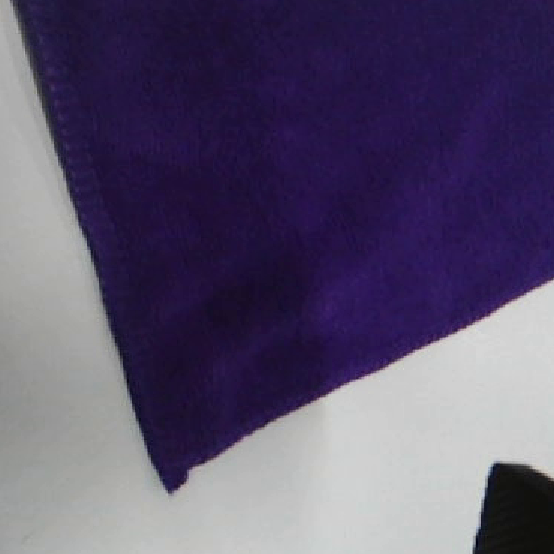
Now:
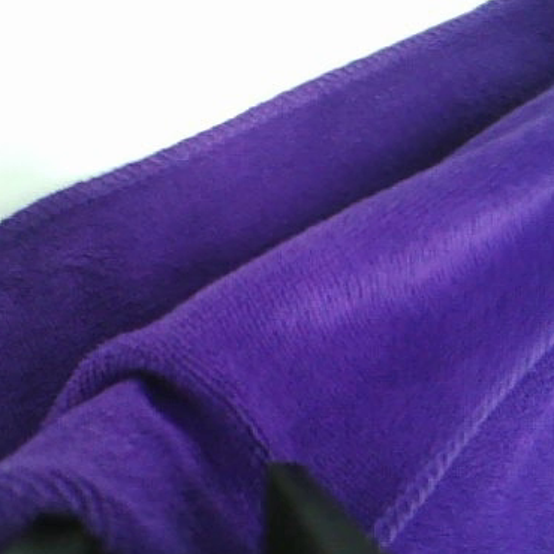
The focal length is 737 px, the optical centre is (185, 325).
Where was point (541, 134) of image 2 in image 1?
out of view
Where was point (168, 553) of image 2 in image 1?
out of view
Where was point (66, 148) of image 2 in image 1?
out of view
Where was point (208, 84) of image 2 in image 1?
out of view
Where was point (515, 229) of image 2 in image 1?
out of view
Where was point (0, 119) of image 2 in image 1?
out of view
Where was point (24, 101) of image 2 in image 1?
out of view
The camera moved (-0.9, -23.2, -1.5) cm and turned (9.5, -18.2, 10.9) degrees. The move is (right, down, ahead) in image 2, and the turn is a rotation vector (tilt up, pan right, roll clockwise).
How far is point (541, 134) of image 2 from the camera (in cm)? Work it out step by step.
Match in image 1: out of view, so can't triangulate
Estimated depth: about 16.2 cm
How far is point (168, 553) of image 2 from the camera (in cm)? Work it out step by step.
Match in image 1: out of view, so can't triangulate
Estimated depth: about 10.5 cm
